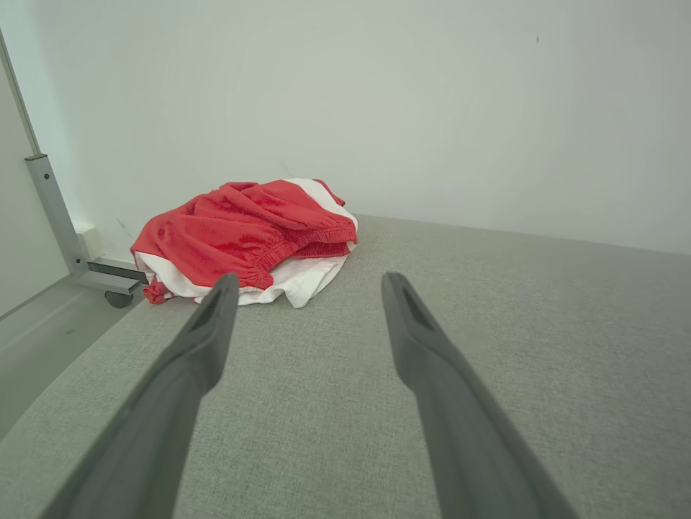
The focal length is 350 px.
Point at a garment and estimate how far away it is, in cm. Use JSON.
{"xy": [264, 231], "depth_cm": 36.3}
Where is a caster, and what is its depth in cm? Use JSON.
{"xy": [120, 300], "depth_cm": 84.6}
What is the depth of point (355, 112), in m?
0.615
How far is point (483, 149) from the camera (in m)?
0.583
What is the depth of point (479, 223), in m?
0.640
